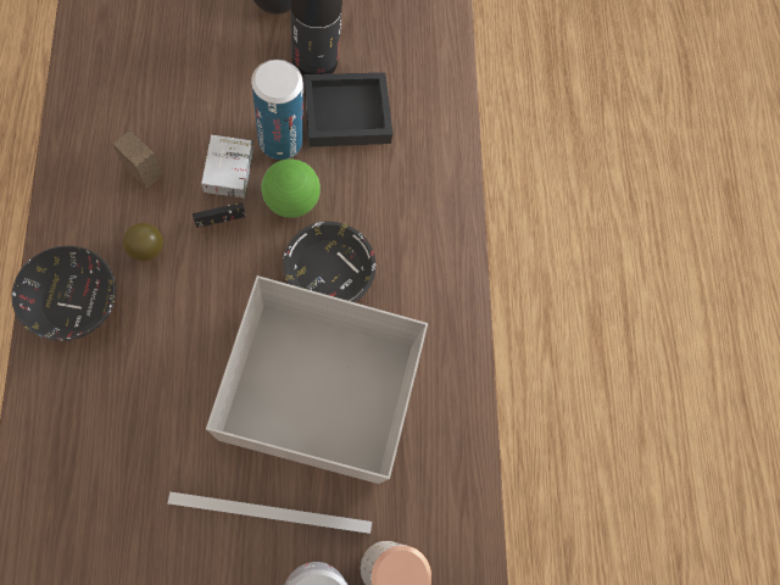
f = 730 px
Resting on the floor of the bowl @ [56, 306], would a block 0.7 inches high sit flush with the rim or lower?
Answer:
Yes
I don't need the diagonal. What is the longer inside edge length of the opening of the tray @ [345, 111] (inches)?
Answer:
3.3
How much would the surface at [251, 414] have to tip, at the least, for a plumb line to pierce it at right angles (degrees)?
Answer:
0
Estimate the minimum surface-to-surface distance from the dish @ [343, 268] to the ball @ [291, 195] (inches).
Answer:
0.6
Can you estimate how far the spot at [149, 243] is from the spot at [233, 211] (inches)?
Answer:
3.9
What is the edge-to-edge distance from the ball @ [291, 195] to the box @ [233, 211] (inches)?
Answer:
0.9
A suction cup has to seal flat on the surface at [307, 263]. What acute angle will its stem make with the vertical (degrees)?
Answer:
0
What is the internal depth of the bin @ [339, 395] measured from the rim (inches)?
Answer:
4.1
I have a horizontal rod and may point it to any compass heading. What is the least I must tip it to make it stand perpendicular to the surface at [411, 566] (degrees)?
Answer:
90
